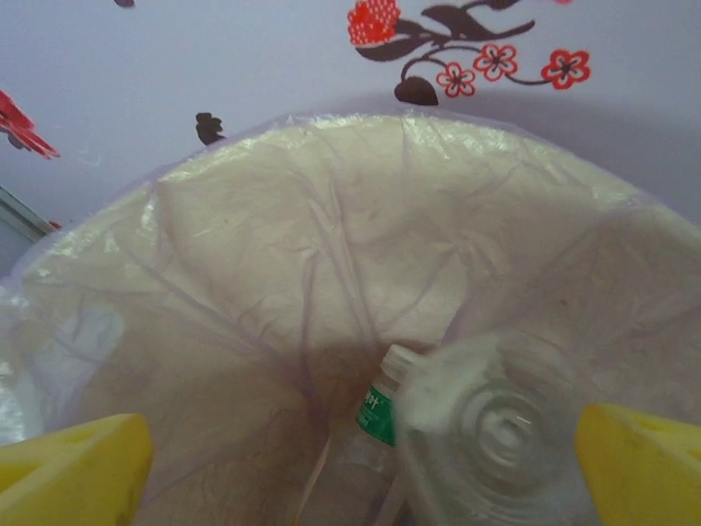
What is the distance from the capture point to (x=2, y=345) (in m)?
0.157

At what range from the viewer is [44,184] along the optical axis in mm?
538

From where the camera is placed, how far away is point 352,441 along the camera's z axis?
0.285 metres

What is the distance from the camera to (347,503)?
0.275 meters

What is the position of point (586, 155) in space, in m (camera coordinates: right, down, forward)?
(0.131, -0.061, 0.238)

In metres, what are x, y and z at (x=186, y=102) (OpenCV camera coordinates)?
(-0.125, -0.121, 0.318)

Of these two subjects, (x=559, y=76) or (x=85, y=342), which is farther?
(x=559, y=76)

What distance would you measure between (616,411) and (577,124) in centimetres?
18.7

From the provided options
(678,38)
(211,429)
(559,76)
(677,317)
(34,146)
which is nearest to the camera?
(677,317)

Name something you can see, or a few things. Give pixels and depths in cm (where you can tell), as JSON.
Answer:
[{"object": "green-labelled bottle", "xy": [380, 411], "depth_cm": 28.2}, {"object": "clear bottle", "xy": [504, 438]}]

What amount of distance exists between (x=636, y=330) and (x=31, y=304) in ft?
0.718

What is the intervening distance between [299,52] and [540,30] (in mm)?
131

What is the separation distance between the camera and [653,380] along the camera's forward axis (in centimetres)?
13.8

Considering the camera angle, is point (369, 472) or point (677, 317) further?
point (369, 472)

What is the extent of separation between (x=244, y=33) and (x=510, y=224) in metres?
0.195

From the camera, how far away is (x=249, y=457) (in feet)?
0.969

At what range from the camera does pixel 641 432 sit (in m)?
0.075

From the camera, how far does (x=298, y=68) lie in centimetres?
25.8
